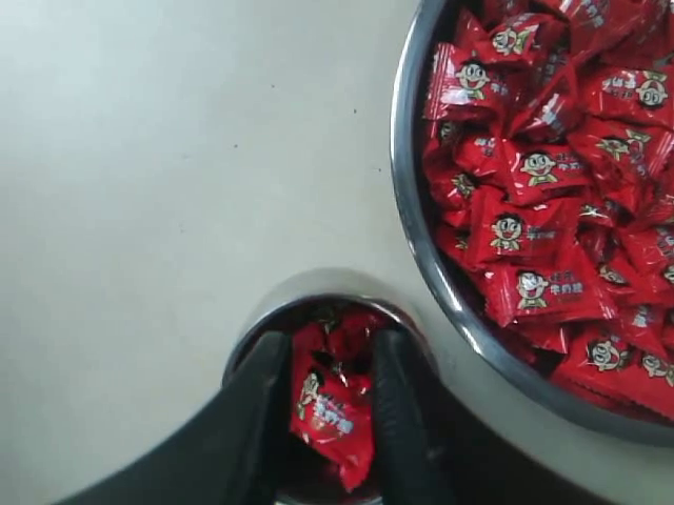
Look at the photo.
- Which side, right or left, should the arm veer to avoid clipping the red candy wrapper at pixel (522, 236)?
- Left.
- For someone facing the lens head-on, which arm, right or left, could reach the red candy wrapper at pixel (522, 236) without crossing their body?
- Left.
